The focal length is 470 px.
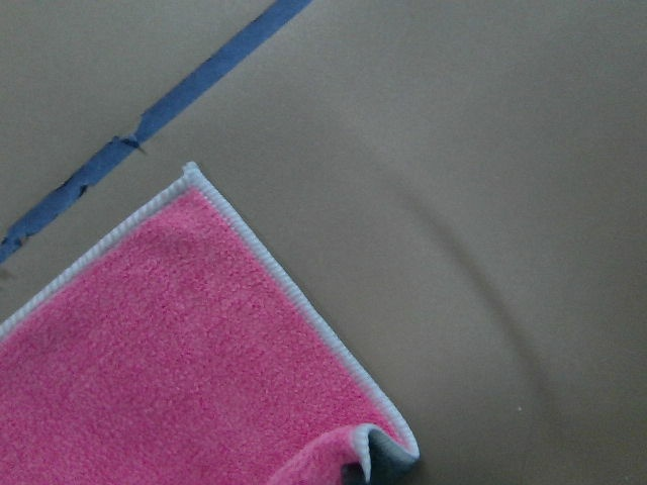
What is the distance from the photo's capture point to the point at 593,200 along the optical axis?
195 millimetres

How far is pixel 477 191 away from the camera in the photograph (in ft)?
0.644

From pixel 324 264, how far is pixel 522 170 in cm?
9.2

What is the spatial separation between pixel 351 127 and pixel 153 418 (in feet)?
0.493

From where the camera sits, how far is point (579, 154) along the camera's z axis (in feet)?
0.637

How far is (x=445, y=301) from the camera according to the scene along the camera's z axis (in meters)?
0.198

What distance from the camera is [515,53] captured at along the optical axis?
19.4 cm

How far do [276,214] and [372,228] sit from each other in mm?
41

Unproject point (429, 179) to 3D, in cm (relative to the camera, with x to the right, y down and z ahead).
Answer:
(4.4, -2.6, 19.7)

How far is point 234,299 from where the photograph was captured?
0.198 metres

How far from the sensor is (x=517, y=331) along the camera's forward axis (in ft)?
0.647

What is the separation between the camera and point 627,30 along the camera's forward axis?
0.632 ft

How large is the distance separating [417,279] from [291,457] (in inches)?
3.62

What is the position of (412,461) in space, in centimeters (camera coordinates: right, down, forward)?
(3.7, 9.3, 19.8)

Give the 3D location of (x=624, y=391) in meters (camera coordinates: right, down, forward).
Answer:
(0.126, 0.063, 0.196)

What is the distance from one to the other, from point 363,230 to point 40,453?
0.170 m

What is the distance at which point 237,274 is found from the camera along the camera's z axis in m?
0.198

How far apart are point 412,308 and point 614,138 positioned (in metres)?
0.109
